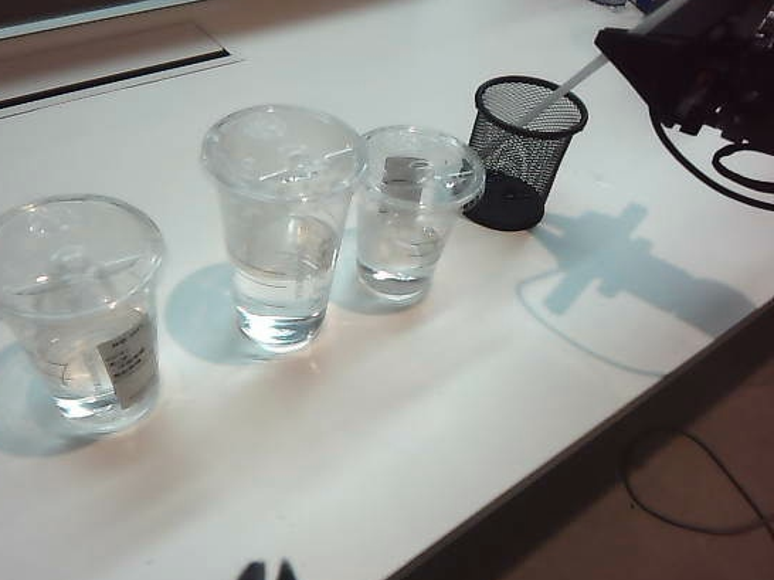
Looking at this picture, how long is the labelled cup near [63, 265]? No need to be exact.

0.13 m

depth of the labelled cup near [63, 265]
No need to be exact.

0.32 m

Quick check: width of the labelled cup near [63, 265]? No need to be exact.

0.09 m

